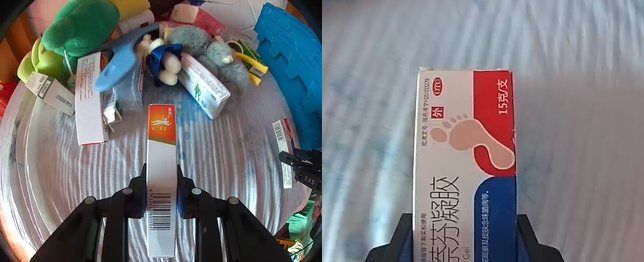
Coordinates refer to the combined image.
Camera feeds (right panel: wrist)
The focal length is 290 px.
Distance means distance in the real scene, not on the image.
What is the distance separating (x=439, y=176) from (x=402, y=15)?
117 millimetres

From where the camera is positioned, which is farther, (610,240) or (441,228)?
(610,240)

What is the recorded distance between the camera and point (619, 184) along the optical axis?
14.5cm

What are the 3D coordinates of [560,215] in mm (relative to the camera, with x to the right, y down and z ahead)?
(39, 41, 139)

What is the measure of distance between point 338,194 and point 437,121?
0.076 m

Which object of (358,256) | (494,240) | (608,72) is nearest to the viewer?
(494,240)

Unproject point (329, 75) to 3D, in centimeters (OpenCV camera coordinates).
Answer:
(-9.2, -3.5, 15.9)

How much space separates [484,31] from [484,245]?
0.123 m

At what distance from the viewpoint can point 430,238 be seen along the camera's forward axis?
3.93 inches

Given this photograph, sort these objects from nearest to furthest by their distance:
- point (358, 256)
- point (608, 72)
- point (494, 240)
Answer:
point (494, 240) → point (358, 256) → point (608, 72)

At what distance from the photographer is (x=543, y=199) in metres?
0.141

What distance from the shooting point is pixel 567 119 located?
15.4cm

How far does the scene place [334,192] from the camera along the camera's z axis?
141 millimetres

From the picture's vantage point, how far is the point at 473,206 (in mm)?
104

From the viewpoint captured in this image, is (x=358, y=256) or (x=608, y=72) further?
(x=608, y=72)

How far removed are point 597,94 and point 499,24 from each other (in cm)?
7.2

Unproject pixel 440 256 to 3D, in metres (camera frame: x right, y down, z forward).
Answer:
(-0.015, 0.045, 0.098)

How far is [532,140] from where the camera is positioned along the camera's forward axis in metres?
0.149

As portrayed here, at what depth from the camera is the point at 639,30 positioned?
0.177 meters

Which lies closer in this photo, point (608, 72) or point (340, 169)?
point (340, 169)

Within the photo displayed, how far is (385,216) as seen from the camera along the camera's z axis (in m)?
0.139

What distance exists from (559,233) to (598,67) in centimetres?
9.9
